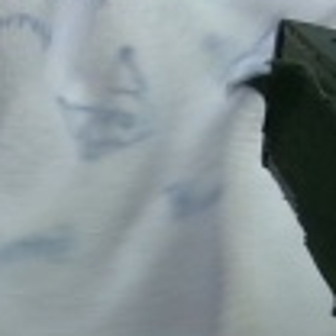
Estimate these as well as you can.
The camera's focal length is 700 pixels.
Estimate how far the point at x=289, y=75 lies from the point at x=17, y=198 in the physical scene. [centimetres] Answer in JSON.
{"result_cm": 8.3}

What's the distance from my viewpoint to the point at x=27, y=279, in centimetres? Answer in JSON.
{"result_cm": 15.7}

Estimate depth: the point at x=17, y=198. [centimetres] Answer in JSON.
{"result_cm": 16.2}

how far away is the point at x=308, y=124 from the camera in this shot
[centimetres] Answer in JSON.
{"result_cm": 9.6}

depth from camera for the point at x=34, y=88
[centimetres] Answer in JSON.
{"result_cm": 16.9}

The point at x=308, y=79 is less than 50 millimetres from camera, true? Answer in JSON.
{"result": false}

